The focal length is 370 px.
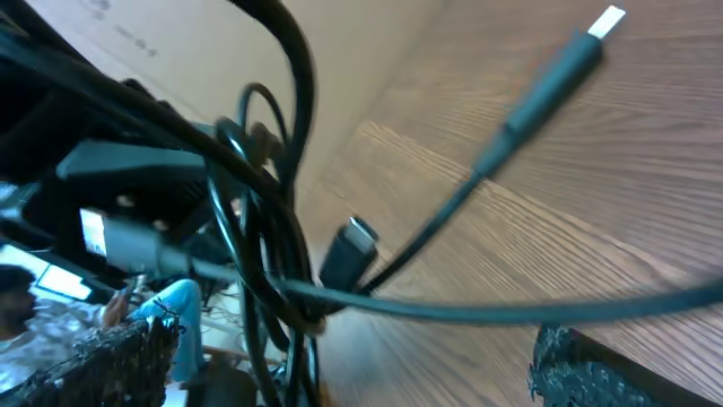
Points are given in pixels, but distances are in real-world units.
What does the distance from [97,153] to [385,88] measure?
796mm

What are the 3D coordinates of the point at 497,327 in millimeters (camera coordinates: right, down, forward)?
(132, 119, 347)

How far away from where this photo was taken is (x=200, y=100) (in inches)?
30.38

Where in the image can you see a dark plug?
(343, 254)

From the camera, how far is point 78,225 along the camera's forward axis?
0.165 meters

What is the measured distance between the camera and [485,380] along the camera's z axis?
32.9 cm

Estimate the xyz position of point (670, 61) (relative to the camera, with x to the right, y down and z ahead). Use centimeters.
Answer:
(30.5, -13.7, 35.6)

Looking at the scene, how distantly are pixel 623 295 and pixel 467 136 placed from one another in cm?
31.5

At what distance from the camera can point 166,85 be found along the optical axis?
0.742 m

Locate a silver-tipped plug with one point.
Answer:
(588,33)

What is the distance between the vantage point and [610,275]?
29.7 centimetres

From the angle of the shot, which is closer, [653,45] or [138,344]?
[138,344]

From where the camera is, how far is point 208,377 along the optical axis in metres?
0.385

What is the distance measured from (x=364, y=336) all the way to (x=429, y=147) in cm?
31.3

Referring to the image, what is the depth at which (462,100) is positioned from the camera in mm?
604

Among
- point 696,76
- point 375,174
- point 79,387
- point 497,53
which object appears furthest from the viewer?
point 375,174

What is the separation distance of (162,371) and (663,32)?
0.516 metres

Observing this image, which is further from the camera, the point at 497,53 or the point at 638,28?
the point at 497,53

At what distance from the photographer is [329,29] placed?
80.5 cm
